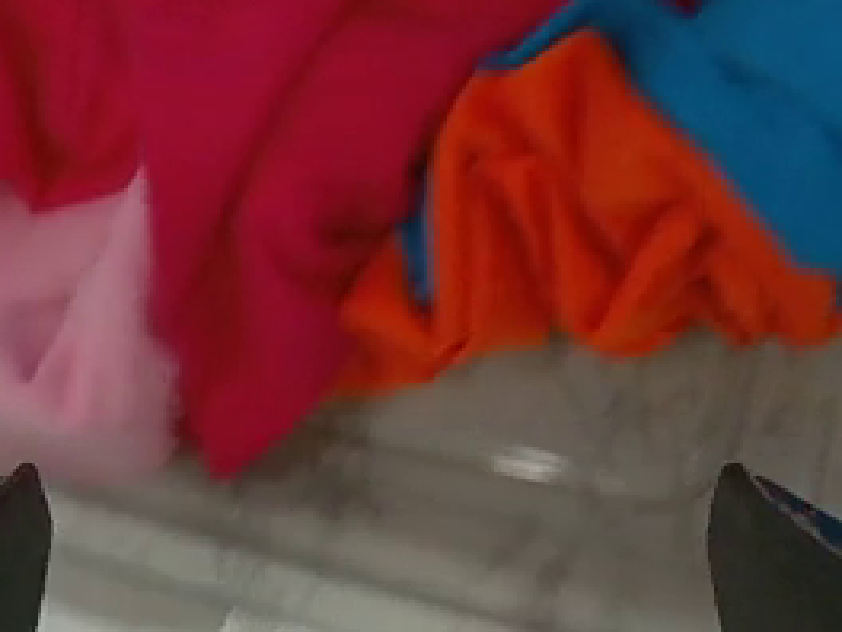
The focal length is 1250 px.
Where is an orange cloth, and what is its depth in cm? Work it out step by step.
Position in the image: (582, 221)
Opposite edges: (559, 42), (592, 346)
Size in pixels = √((592 - 559)² + (346 - 42)²) = 306 px
Actual size ≈ 8.0 cm
Distance from the camera = focal length × actual size / size in pixels = 1250 × 8.0 / 306 = 32.7 cm
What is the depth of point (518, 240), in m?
0.35
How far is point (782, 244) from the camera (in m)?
0.29
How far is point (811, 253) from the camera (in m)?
0.30
